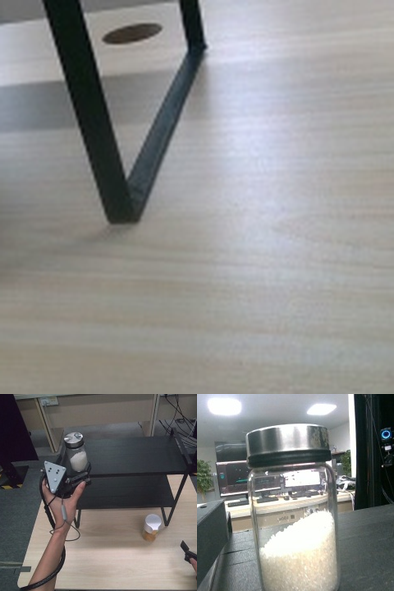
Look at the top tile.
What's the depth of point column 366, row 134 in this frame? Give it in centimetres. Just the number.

32.6

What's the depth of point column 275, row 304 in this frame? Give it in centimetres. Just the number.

22.3

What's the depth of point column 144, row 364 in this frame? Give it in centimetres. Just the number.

20.4

